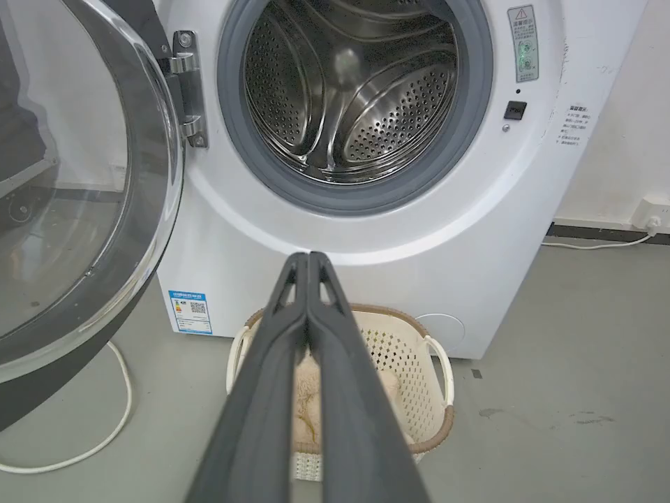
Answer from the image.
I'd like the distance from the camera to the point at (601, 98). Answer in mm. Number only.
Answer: 394
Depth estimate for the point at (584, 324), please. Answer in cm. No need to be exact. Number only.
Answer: 81
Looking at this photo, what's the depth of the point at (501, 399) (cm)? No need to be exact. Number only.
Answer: 64
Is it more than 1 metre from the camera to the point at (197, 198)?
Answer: no
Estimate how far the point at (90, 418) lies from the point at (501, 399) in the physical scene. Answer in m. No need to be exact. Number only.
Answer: 0.72
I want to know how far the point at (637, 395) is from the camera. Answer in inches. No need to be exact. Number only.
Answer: 26
